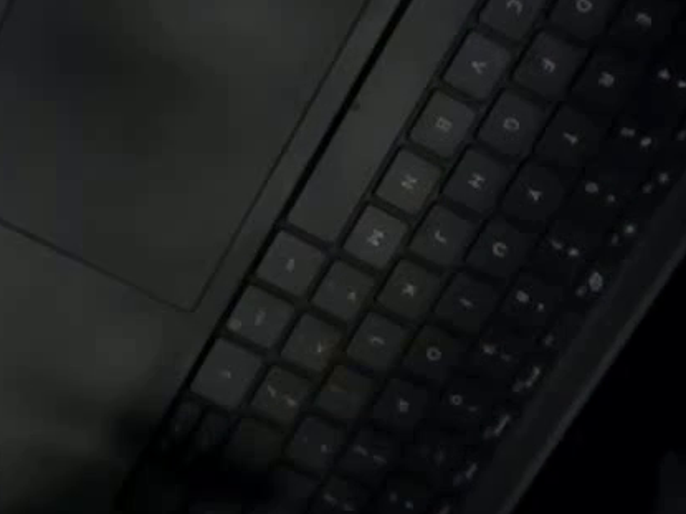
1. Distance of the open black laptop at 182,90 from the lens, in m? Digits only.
0.351
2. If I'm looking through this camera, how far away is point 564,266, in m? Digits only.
0.391
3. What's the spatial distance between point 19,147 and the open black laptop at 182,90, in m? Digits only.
0.050
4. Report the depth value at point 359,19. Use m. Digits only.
0.359
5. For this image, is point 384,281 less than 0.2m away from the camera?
nope
